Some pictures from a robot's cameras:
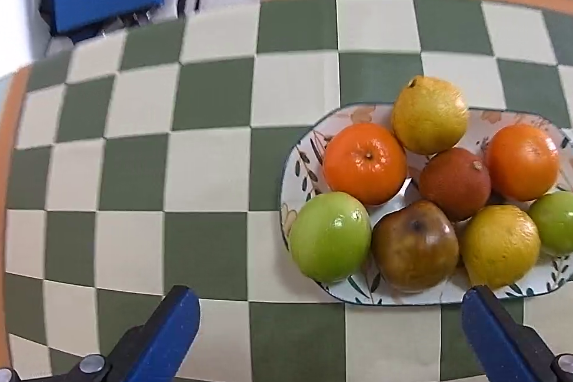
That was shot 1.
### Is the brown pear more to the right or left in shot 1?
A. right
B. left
A

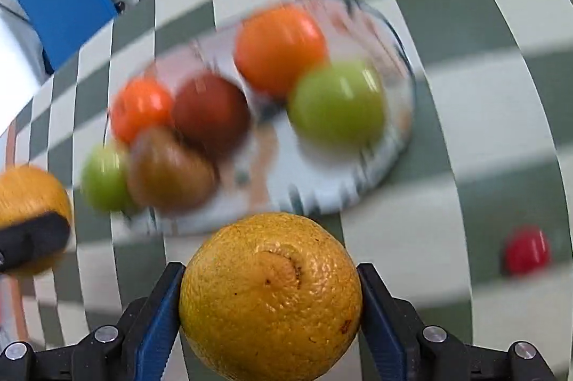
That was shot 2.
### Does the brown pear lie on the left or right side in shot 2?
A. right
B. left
B

